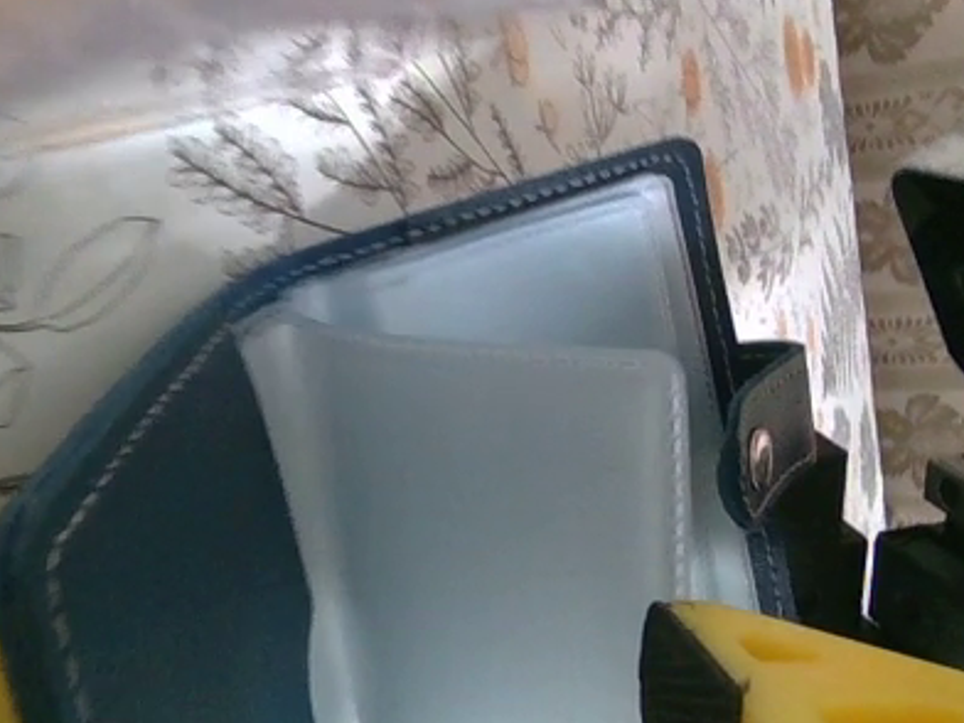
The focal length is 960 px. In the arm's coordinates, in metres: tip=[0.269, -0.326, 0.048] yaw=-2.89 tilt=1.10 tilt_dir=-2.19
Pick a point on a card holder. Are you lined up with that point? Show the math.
Card holder: at (175, 640)
Where the gripper would land if lowered straight down: (267, 630)
Offset right in the picture: about -0.018 m
Offset up in the picture: about 0.002 m
Picture right, in the arm's axes = (cos(yaw), sin(yaw)) = (cos(-2.89), sin(-2.89)) = (-0.969, -0.249)
Picture up, in the arm's axes = (-sin(yaw), cos(yaw)) = (0.249, -0.969)
Move = offset right * picture right + offset up * picture up = -0.018 * (-0.969, -0.249) + 0.002 * (0.249, -0.969) = (0.018, 0.003) m
Goal = tip + move = (0.269, -0.326) + (0.018, 0.003) = (0.287, -0.323) m
Length of the move = sqrt(0.018^2 + 0.003^2) = 0.018 m
Lined up (within 0.02 m)? 0.018 < 0.02, so yes
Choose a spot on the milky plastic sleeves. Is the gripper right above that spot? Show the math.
Milky plastic sleeves: at (495, 542)
Where the gripper would land if lowered straight down: (267, 630)
Offset right in the picture: about 0.019 m
Offset up in the picture: about 0.009 m
Picture right, in the arm's axes = (cos(yaw), sin(yaw)) = (cos(-2.89), sin(-2.89)) = (-0.969, -0.249)
Picture up, in the arm's axes = (-sin(yaw), cos(yaw)) = (0.249, -0.969)
Move = offset right * picture right + offset up * picture up = 0.019 * (-0.969, -0.249) + 0.009 * (0.249, -0.969) = (-0.016, -0.013) m
Goal = tip + move = (0.269, -0.326) + (-0.016, -0.013) = (0.253, -0.339) m
Length of the move = sqrt((-0.016)^2 + (-0.013)^2) = 0.021 m
Lined up (within 0.02 m)? 0.021 >= 0.02, so no
